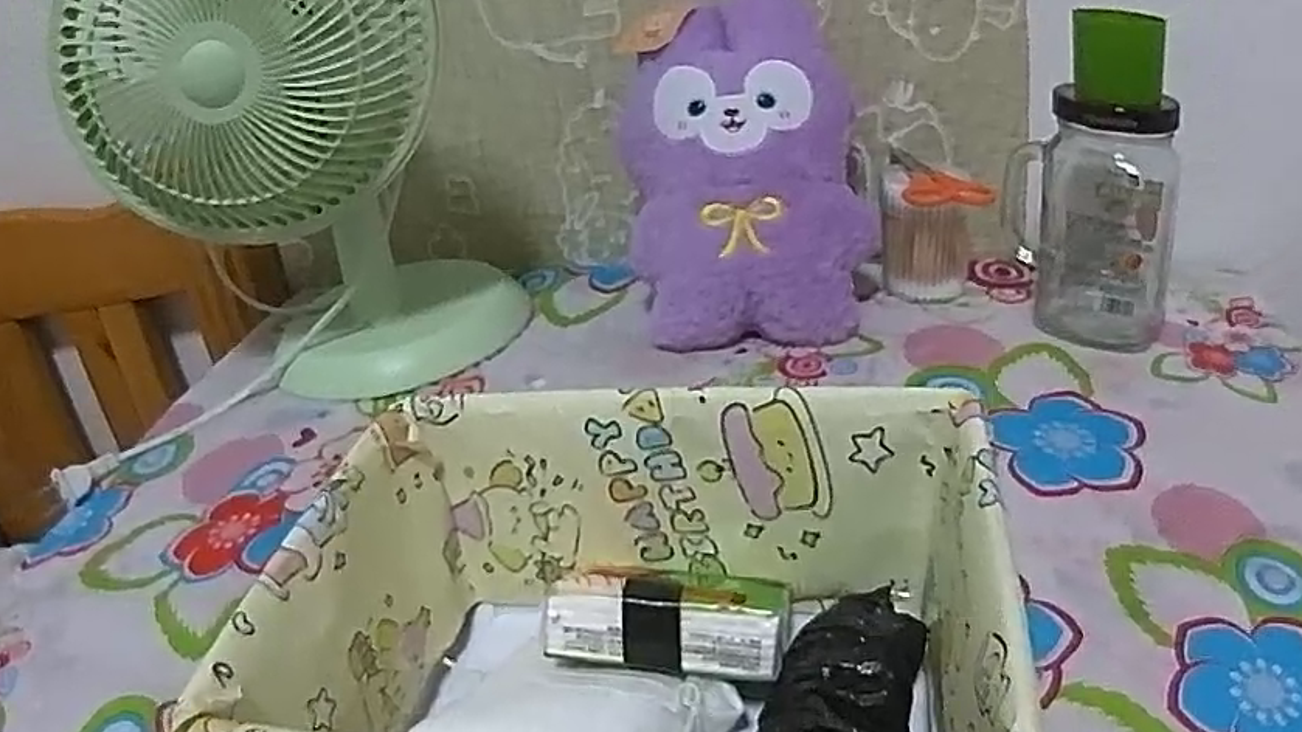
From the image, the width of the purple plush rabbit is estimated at twelve centimetres.
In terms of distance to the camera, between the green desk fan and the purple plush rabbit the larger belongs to the purple plush rabbit.
